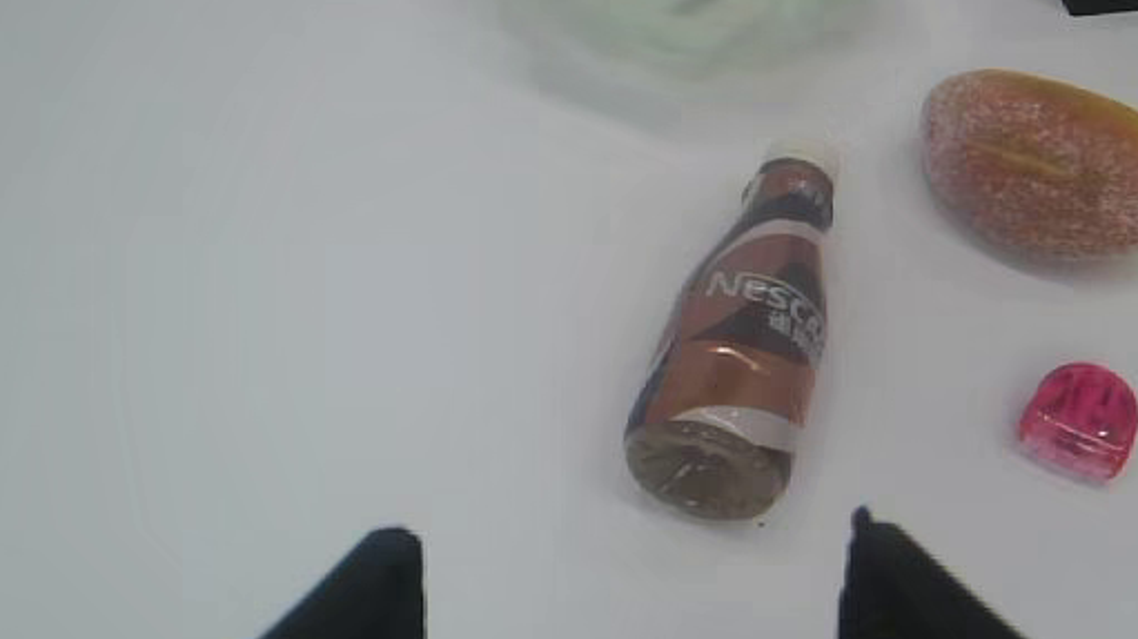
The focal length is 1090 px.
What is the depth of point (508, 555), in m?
0.381
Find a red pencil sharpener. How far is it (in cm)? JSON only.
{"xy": [1083, 417], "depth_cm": 39.7}
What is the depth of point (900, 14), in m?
0.570
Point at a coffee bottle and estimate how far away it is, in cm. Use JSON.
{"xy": [722, 408], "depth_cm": 35.0}
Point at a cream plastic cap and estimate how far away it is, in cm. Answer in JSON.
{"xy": [805, 150], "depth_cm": 44.7}
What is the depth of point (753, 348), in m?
0.365
